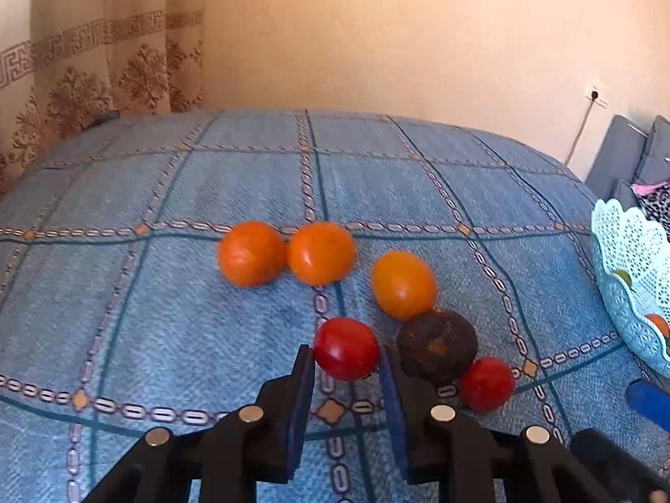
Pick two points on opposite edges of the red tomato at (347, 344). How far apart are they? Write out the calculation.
Actual size: about 2.5 cm
Opposite edges: (336, 379), (356, 320)
Apparent size = sqrt((356 - 336)^2 + (379 - 320)^2) = 62 px
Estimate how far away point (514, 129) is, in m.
1.018
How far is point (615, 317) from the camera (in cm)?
17.7
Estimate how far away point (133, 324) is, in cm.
14.1
